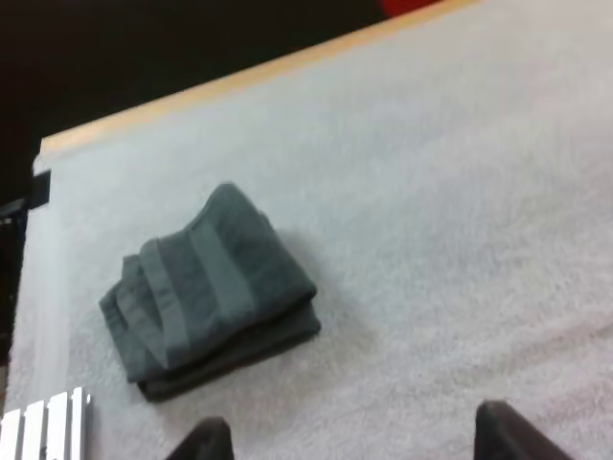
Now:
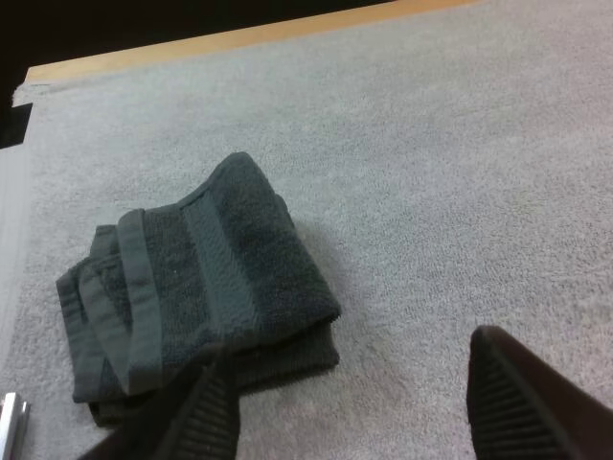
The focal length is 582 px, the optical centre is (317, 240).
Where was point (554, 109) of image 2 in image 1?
[474, 111]
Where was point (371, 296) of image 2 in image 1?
[342, 278]
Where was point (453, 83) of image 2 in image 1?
[393, 101]
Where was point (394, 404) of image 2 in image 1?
[365, 352]
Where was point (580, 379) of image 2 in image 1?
[501, 312]
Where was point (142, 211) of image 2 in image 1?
[156, 239]
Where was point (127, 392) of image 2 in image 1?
[167, 368]
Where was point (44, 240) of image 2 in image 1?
[82, 275]
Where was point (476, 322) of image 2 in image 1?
[423, 285]
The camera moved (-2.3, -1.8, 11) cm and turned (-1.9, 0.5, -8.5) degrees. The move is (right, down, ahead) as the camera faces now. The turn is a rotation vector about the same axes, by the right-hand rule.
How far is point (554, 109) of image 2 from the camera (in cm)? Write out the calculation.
Same point in image 1: (474, 111)
Lens distortion: small
Corrected for the turn = (474, 111) rotated by (1.9, -0.5, 8.5) degrees = (489, 115)
Disparity in x = 489 - 554 = -65 px
Pixels from centre = 489 - 317 = 172 px
Depth = (focal length * move right - pixels from centre * move ahead) / disparity = (582 * (-2.3) - 172 * 11) / (-65) = (-1338.6 - 1892) / (-65) = -3230.6 / (-65) = 49.7 cm
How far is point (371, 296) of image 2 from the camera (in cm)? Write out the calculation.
Same point in image 1: (342, 278)
Lens distortion: small
Corrected for the turn = (342, 278) rotated by (1.9, -0.5, 8.5) degrees = (332, 262)
Disparity in x = 332 - 371 = -39 px
Pixels from centre = 332 - 317 = 15 px
Depth = (focal length * move right - pixels from centre * move ahead) / disparity = (582 * (-2.3) - 15 * 11) / (-39) = (-1338.6 - 165) / (-39) = -1503.6 / (-39) = 38.6 cm
